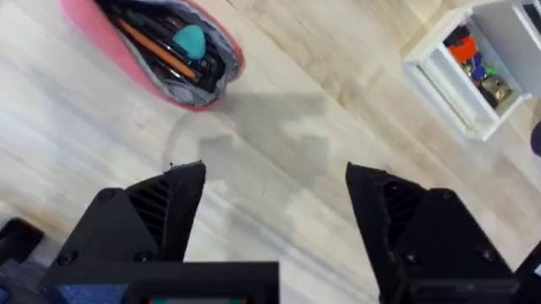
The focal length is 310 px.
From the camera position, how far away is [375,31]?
0.468 metres

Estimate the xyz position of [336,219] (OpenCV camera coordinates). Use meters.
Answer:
(0.104, 0.119, 0.514)

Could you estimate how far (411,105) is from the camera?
0.503 metres

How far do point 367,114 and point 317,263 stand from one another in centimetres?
26.2

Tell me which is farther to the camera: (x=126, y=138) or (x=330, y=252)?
(x=330, y=252)

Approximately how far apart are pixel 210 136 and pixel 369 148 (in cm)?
25.4

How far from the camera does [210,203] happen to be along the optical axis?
0.466 m

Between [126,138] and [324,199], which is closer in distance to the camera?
[126,138]

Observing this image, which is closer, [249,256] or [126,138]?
[126,138]

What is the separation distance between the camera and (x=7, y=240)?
39.8 centimetres

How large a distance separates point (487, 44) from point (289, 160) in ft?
1.138

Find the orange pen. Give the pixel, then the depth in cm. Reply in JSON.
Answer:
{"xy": [156, 50], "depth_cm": 37.7}

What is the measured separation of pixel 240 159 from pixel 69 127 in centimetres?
23.1

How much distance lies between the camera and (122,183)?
1.428 feet

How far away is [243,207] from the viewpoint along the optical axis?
0.477 m

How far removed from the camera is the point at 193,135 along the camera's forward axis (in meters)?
0.442

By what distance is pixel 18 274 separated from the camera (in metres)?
0.416

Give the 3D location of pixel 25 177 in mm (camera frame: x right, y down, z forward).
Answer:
(-330, 40, 409)
